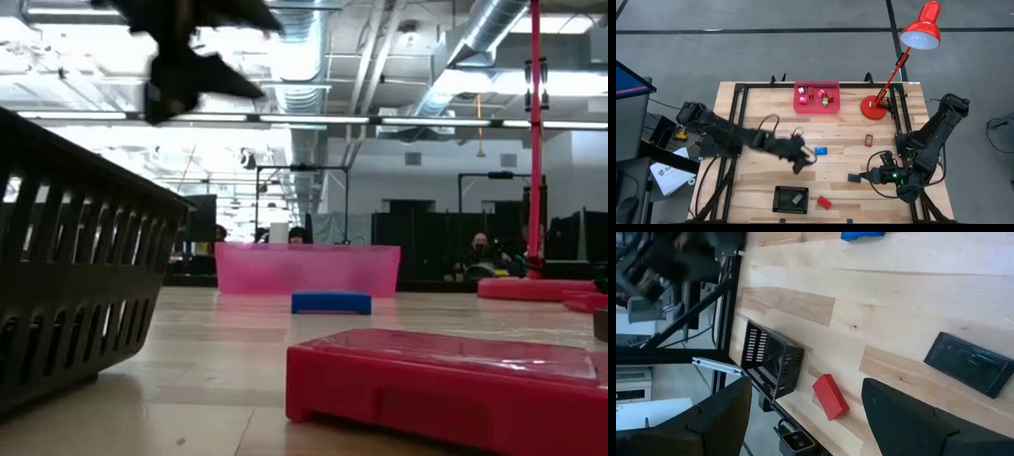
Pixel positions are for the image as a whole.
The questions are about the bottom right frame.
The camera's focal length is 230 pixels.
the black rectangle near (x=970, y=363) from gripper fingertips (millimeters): 177
